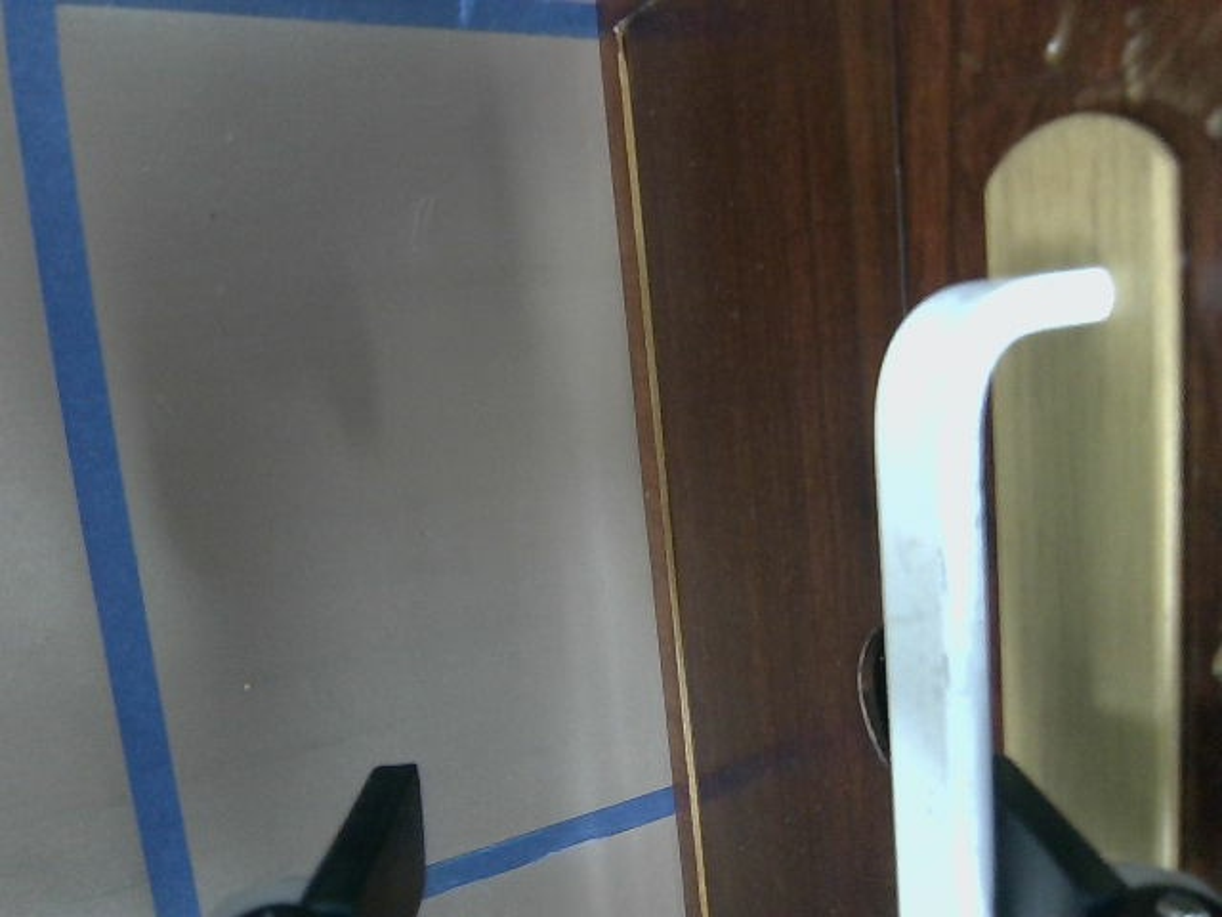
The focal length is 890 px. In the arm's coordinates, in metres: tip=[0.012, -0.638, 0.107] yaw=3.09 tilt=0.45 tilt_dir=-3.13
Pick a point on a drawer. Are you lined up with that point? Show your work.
Drawer: at (764, 480)
Spot straight below the gripper: (498, 632)
Gap right in the image: about 0.047 m
Gap up in the image: about 0.048 m
Image right, in the arm's axes = (cos(yaw), sin(yaw)) = (cos(3.09), sin(3.09)) = (-0.999, 0.052)
Image up, in the arm's axes = (-sin(yaw), cos(yaw)) = (-0.052, -0.999)
Move = gap right * image right + gap up * image up = 0.047 * (-0.999, 0.052) + 0.048 * (-0.052, -0.999) = (-0.049, -0.046) m
Target = tip + move = (0.012, -0.638) + (-0.049, -0.046) = (-0.037, -0.684) m
Distance to move = sqrt((-0.049)^2 + (-0.046)^2) = 0.067 m
Lined up (within 0.02 m)? 0.067 >= 0.02, so no
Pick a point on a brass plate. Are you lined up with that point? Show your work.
Brass plate: at (1081, 480)
Spot straight below the gripper: (498, 632)
Gap right in the image: about 0.039 m
Gap up in the image: about 0.056 m
Image right, in the arm's axes = (cos(yaw), sin(yaw)) = (cos(3.09), sin(3.09)) = (-0.999, 0.052)
Image up, in the arm's axes = (-sin(yaw), cos(yaw)) = (-0.052, -0.999)
Move = gap right * image right + gap up * image up = 0.039 * (-0.999, 0.052) + 0.056 * (-0.052, -0.999) = (-0.042, -0.054) m
Target = tip + move = (0.012, -0.638) + (-0.042, -0.054) = (-0.030, -0.692) m
Distance to move = sqrt((-0.042)^2 + (-0.054)^2) = 0.068 m
Lined up (within 0.02 m)? 0.068 >= 0.02, so no
